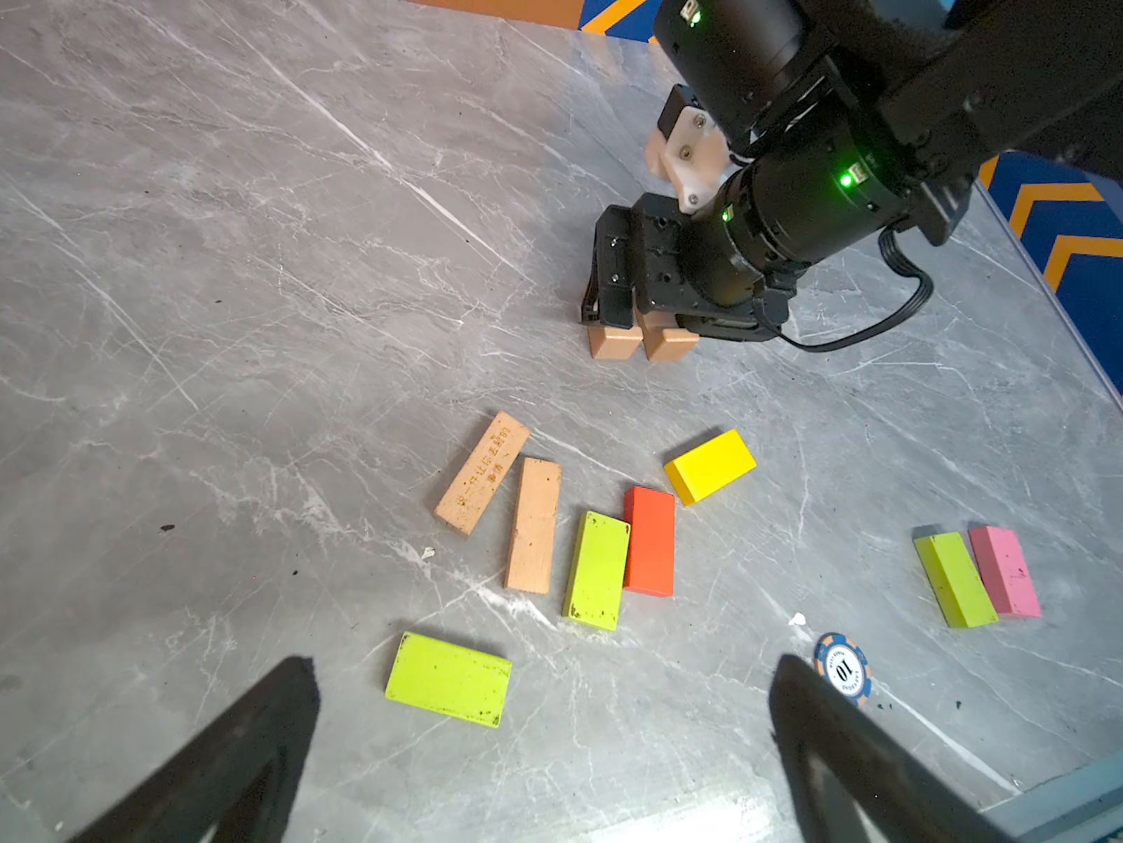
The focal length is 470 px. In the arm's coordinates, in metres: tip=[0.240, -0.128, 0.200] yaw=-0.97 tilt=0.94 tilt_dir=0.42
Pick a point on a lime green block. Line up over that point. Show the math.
Lime green block: pixel (450, 680)
Where the gripper would land: (457, 670)
Gap right in the picture ≈ -0.004 m
Gap up in the picture ≈ -0.004 m
Picture right, in the arm's axes = (cos(yaw), sin(yaw)) = (cos(-0.97), sin(-0.97)) = (0.565, -0.825)
Picture up, in the arm's axes = (-sin(yaw), cos(yaw)) = (0.825, 0.565)
Move = gap right × picture right + gap up × picture up = -0.004 × (0.565, -0.825) + (-0.004) × (0.825, 0.565) = (-0.006, 0.001) m
New position = tip + move = (0.240, -0.128) + (-0.006, 0.001) = (0.234, -0.127) m
Distance to move = √((-0.006)² + 0.001²) = 0.006 m
Lined up before moving (within 0.02 m)? 0.006 < 0.02, so yes
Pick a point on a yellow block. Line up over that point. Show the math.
Yellow block: pixel (722, 461)
Where the gripper would land: (457, 670)
Gap right in the picture ≈ 0.176 m
Gap up in the picture ≈ 0.122 m
Picture right, in the arm's axes = (cos(yaw), sin(yaw)) = (cos(-0.97), sin(-0.97)) = (0.565, -0.825)
Picture up, in the arm's axes = (-sin(yaw), cos(yaw)) = (0.825, 0.565)
Move = gap right × picture right + gap up × picture up = 0.176 × (0.565, -0.825) + 0.122 × (0.825, 0.565) = (0.200, -0.076) m
New position = tip + move = (0.240, -0.128) + (0.200, -0.076) = (0.440, -0.204) m
Distance to move = √(0.200² + (-0.076)²) = 0.214 m
Lined up before moving (within 0.02 m)? 0.214 ≥ 0.02, so no
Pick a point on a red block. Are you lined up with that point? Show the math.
Red block: pixel (647, 504)
Where the gripper would land: (457, 670)
Gap right in the picture ≈ 0.116 m
Gap up in the picture ≈ 0.089 m
Picture right, in the arm's axes = (cos(yaw), sin(yaw)) = (cos(-0.97), sin(-0.97)) = (0.565, -0.825)
Picture up, in the arm's axes = (-sin(yaw), cos(yaw)) = (0.825, 0.565)
Move = gap right × picture right + gap up × picture up = 0.116 × (0.565, -0.825) + 0.089 × (0.825, 0.565) = (0.139, -0.045) m
New position = tip + move = (0.240, -0.128) + (0.139, -0.045) = (0.379, -0.173) m
Distance to move = √(0.139² + (-0.045)²) = 0.146 m
Lined up (within 0.02 m)? 0.146 ≥ 0.02, so no
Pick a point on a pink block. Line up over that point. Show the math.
Pink block: pixel (1003, 569)
Where the gripper would land: (457, 670)
Gap right in the picture ≈ 0.401 m
Gap up in the picture ≈ 0.060 m
Picture right, in the arm's axes = (cos(yaw), sin(yaw)) = (cos(-0.97), sin(-0.97)) = (0.565, -0.825)
Picture up, in the arm's axes = (-sin(yaw), cos(yaw)) = (0.825, 0.565)
Move = gap right × picture right + gap up × picture up = 0.401 × (0.565, -0.825) + 0.060 × (0.825, 0.565) = (0.276, -0.297) m
New position = tip + move = (0.240, -0.128) + (0.276, -0.297) = (0.516, -0.425) m
Distance to move = √(0.276² + (-0.297)²) = 0.405 m
Lined up before moving (within 0.02 m)? 0.405 ≥ 0.02, so no
